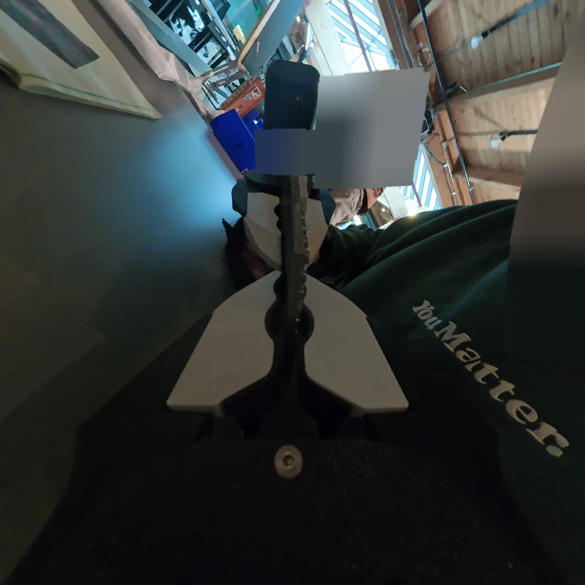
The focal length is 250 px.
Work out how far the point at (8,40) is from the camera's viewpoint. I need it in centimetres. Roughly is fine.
It's roughly 18cm from the lens.
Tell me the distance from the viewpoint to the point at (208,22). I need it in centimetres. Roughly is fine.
Approximately 322cm.
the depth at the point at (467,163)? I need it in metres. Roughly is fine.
Estimated at 4.35m.
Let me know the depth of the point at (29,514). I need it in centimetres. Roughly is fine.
I'd say 9cm.
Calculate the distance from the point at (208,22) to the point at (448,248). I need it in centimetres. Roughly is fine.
477cm
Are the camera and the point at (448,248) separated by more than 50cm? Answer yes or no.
No.
